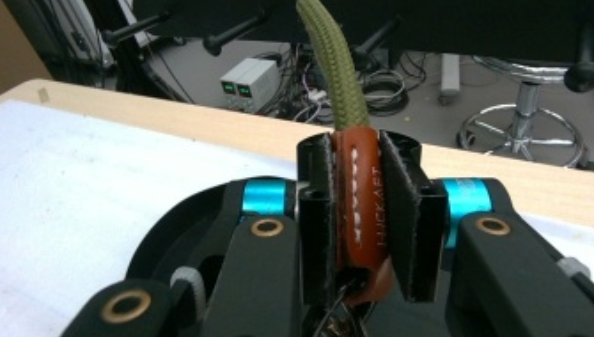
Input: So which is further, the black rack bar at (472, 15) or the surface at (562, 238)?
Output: The surface at (562, 238).
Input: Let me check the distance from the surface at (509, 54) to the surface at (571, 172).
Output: About 25.7 cm.
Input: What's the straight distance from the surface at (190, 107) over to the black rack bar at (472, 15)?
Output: About 46.0 cm.
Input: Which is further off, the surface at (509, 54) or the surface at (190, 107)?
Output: The surface at (190, 107).
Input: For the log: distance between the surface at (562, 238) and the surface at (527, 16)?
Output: About 21.2 cm.
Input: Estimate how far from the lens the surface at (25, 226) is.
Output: About 38.8 cm.
